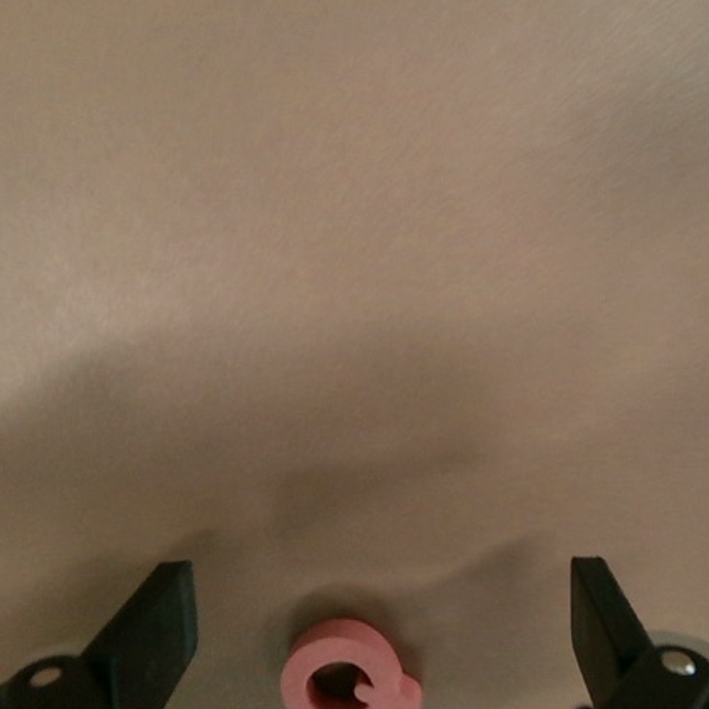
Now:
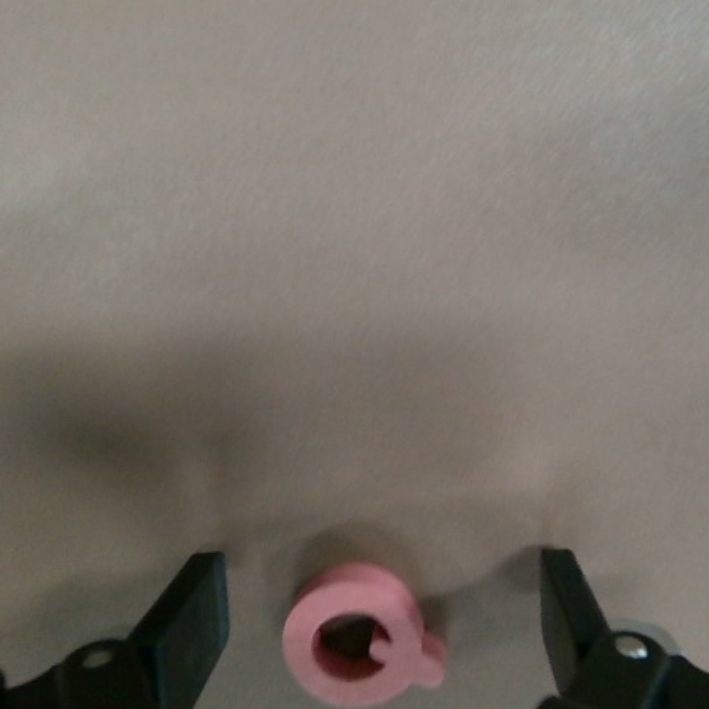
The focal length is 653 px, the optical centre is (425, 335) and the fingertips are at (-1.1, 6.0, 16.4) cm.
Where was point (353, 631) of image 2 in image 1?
[340, 677]
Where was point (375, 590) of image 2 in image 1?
[358, 642]
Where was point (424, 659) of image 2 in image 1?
[402, 698]
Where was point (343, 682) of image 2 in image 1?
out of view
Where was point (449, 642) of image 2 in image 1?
[424, 681]
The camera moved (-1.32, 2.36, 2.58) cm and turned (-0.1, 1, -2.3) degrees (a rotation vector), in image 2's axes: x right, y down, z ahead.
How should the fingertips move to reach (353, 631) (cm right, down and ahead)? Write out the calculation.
Match in image 1: (340, 677)
Lens distortion: small
With the camera's turn undone = (340, 677) rotated by (0.1, -1, 2.3) degrees = (315, 673)
Disparity in y = 673 - 631 = 42 px
Pixels from centre = 673 - 335 = 338 px
Depth = (focal length · move down - pixels from centre · move ahead) / disparity = (653 · 2.36 - 338 · 2.58) / 42 = (1541.08 - 872.04) / 42 = 669.04 / 42 = 15.9 cm
Right of the camera = (x - centre x) · depth / focal length = (353 - 425) · 15.9 / 653 = -1.8 cm
Down from the camera = (y - centre y) · depth / focal length = (631 - 335) · 15.9 / 653 = 7.2 cm
Offset = (right, down, depth) - fingertips = (-1.8, 7.2, 15.9) - (-1.1, 6.0, 16.4) = (-0.7, 1.2, -0.5) cm
Is that point where the fingertips would close? maybe
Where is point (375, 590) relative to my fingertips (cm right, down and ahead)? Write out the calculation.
Match in image 1: (358, 642)
Lens distortion: small
With the camera's turn undone = (358, 642) rotated by (0.1, -1, 2.3) degrees = (334, 638)
Disparity in y = 638 - 590 = 48 px
Pixels from centre = 638 - 335 = 303 px
Depth = (focal length · move down - pixels from centre · move ahead) / disparity = (653 · 2.36 - 303 · 2.58) / 48 = (1541.08 - 781.74) / 48 = 759.34 / 48 = 15.8 cm
Right of the camera = (x - centre x) · depth / focal length = (375 - 425) · 15.8 / 653 = -1.2 cm
Down from the camera = (y - centre y) · depth / focal length = (590 - 335) · 15.8 / 653 = 6.2 cm
Offset = (right, down, depth) - fingertips = (-1.2, 6.2, 15.8) - (-1.1, 6.0, 16.4) = (-0.1, 0.2, -0.6) cm
Is that point where the fingertips would close? yes
